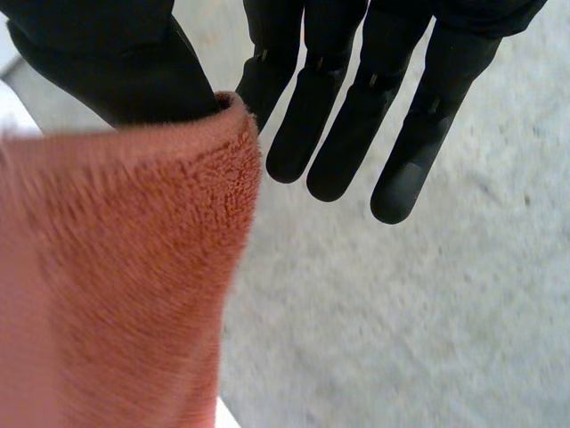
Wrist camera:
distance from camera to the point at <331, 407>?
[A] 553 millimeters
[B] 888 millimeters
[A]
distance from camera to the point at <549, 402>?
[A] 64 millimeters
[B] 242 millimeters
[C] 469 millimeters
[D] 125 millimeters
[C]
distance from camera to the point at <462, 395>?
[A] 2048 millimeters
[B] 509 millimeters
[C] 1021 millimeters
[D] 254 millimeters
[B]
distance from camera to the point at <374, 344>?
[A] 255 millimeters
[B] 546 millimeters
[B]
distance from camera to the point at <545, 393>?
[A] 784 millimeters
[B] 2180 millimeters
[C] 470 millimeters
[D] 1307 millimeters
[C]
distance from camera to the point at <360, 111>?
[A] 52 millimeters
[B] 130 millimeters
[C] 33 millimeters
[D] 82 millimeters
[B]
